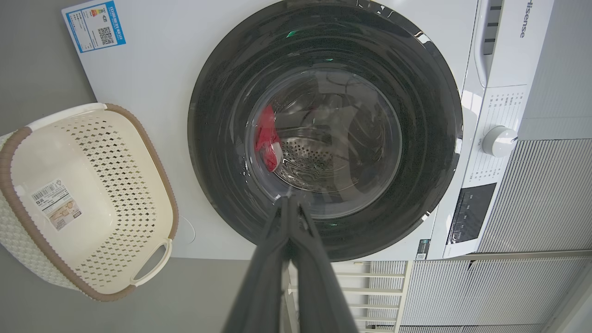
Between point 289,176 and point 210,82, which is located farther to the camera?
point 289,176

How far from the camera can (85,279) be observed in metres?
0.344

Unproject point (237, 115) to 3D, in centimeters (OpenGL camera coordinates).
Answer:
(-9.7, 7.8, -38.7)

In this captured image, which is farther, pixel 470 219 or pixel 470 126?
pixel 470 219

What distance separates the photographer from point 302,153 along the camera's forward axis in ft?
1.639

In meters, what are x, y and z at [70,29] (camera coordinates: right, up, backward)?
(-0.374, 0.222, -0.357)

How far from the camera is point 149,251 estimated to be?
0.411 meters

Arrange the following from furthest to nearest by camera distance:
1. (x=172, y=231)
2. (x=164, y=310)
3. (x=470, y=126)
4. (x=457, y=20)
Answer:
(x=164, y=310), (x=172, y=231), (x=470, y=126), (x=457, y=20)

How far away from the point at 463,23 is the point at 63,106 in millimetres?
629

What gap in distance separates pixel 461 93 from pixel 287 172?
0.352 metres

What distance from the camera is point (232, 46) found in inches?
12.73

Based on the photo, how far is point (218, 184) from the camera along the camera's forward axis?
419 millimetres

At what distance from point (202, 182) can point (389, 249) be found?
1.406ft

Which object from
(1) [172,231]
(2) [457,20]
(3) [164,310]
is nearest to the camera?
(2) [457,20]

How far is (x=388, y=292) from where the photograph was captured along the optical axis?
1.271m

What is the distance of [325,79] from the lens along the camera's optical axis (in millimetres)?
383

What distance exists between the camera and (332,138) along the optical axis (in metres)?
0.460

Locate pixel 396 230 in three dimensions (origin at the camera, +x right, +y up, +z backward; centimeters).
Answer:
(19.1, -13.0, -42.8)

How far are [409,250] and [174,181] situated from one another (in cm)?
53.8

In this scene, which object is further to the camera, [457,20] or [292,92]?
[292,92]

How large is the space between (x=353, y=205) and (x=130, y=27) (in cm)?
49.4

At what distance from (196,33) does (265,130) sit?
0.200 m

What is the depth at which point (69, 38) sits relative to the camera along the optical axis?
372 millimetres
